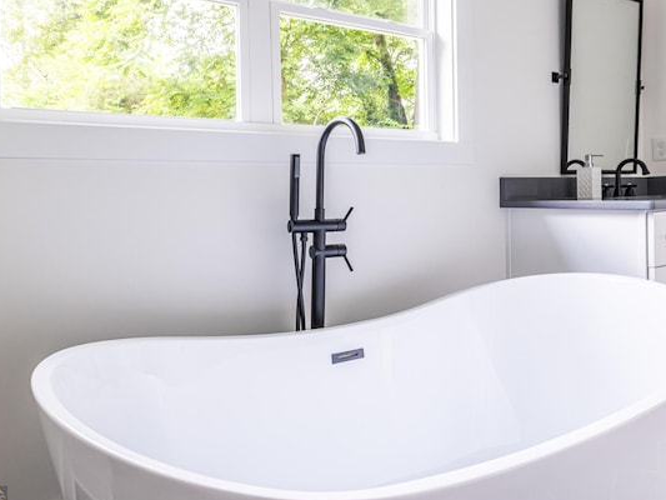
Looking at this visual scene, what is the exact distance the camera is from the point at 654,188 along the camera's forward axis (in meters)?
3.00

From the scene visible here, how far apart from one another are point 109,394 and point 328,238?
92cm

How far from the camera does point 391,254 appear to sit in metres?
2.10

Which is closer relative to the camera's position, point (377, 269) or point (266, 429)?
point (266, 429)

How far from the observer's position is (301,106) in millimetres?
1960

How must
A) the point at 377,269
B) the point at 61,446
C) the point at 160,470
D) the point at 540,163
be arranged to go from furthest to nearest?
the point at 540,163
the point at 377,269
the point at 61,446
the point at 160,470

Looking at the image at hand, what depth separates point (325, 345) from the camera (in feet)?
5.12

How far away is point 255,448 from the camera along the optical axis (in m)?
1.44

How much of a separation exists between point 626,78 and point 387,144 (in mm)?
1543

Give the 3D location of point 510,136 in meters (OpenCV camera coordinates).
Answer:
(0.74, -0.47, 2.44)

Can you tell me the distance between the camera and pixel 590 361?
5.67 ft

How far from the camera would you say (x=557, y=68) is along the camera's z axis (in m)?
2.58

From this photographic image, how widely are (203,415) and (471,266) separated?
52.2 inches

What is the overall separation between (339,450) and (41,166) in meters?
1.05

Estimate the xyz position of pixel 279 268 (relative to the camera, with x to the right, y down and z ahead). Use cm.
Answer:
(-17, 6, 184)

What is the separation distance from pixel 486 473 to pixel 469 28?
1.93 meters

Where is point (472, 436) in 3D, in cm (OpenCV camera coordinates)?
(41, 55, 173)

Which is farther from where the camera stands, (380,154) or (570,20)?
(570,20)

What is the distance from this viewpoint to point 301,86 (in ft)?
6.43

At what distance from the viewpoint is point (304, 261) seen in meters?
1.72

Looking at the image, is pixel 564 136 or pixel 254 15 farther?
pixel 564 136

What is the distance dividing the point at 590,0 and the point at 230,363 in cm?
235

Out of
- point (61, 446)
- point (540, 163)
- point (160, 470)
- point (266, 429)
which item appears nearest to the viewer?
point (160, 470)
